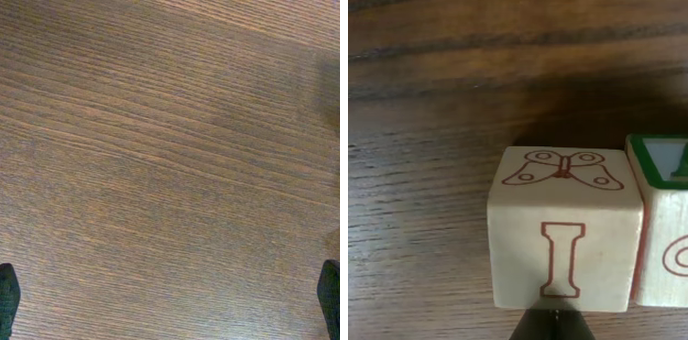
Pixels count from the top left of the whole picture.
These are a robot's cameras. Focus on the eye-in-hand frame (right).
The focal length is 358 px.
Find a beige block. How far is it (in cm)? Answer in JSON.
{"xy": [565, 246], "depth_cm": 7.2}
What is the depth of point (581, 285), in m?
0.077
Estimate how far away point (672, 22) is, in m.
0.080
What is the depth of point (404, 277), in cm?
11.9
